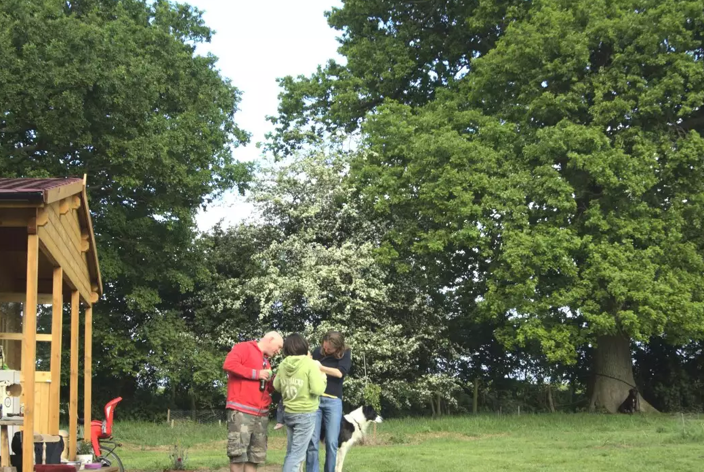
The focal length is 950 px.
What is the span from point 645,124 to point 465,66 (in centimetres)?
613

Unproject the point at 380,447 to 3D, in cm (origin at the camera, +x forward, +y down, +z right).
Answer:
(1622, 364, 49)

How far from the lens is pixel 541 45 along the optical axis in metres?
22.0

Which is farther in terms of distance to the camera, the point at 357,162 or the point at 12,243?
the point at 357,162

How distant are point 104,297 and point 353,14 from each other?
10552 mm

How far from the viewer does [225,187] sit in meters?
26.5

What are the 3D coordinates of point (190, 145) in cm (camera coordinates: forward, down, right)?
(2331, -220, -394)

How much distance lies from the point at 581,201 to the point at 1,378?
605 inches

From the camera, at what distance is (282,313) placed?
25539 millimetres

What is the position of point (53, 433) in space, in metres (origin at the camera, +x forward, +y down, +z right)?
(11.21, 2.36, -3.58)

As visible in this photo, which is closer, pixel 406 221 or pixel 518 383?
pixel 406 221

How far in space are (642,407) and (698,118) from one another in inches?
288

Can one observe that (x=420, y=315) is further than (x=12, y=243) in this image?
Yes

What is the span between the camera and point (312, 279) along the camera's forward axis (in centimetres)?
2422

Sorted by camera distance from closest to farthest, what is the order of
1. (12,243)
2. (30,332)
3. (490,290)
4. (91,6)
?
(30,332) → (12,243) → (490,290) → (91,6)

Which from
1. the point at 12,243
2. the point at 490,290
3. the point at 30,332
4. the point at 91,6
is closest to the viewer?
the point at 30,332

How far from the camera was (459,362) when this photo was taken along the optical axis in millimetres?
28490

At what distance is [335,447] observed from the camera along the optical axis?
10.3 metres

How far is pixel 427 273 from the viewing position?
24.6 m

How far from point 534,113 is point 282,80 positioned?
8228mm

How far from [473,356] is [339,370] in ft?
63.3

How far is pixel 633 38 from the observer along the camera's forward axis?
2222 centimetres

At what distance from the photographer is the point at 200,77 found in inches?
1018
